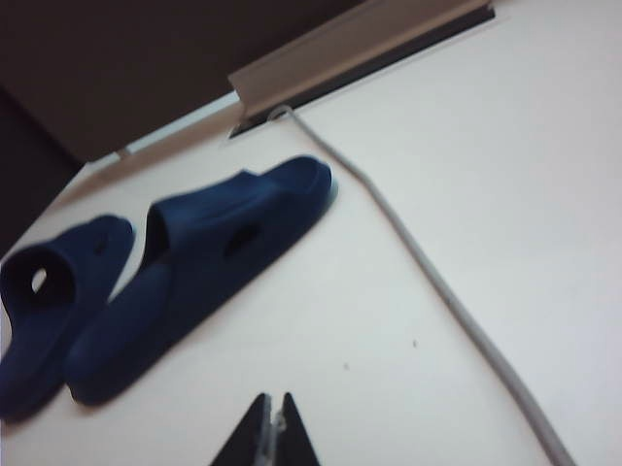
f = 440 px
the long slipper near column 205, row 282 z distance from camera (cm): 34
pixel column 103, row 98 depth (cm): 77
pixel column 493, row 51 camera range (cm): 42
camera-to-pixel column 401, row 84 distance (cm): 47
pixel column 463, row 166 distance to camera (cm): 32
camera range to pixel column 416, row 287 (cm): 27
